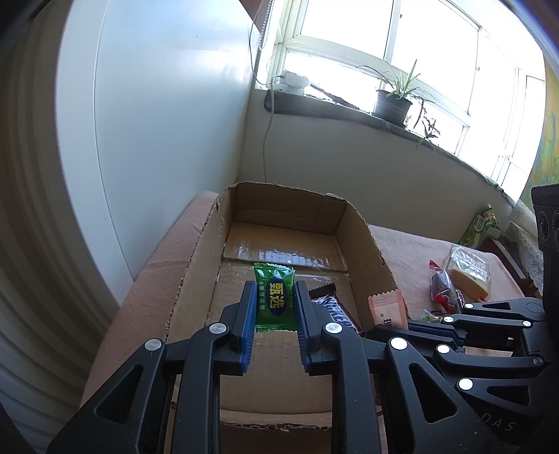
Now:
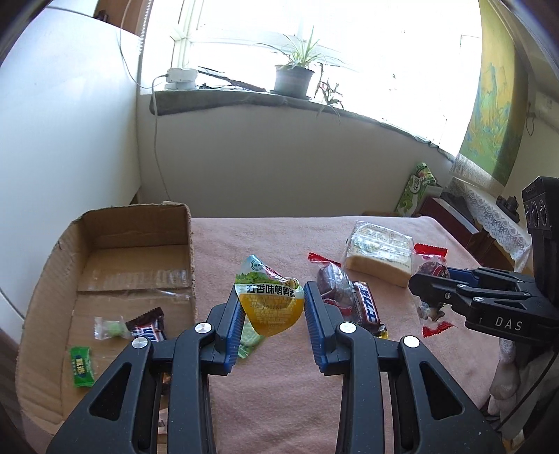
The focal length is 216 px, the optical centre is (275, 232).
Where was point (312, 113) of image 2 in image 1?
[411, 143]
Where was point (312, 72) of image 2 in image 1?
[410, 103]
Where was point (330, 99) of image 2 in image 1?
[429, 133]
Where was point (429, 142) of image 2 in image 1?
[496, 185]
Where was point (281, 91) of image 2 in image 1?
[382, 115]
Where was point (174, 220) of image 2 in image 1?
[331, 211]
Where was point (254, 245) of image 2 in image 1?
[384, 247]
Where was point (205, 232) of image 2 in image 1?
hidden
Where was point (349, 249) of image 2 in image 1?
[450, 264]
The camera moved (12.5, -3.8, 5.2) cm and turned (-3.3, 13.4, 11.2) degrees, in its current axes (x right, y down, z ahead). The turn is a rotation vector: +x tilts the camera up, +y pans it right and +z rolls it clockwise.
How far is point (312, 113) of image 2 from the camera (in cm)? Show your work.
Same point in image 1: (411, 143)
Lens distortion: too large to triangulate
Depth ≈ 62.5 cm
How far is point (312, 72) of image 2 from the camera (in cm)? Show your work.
Same point in image 1: (410, 103)
Lens distortion: too large to triangulate
Depth ≈ 56.4 cm
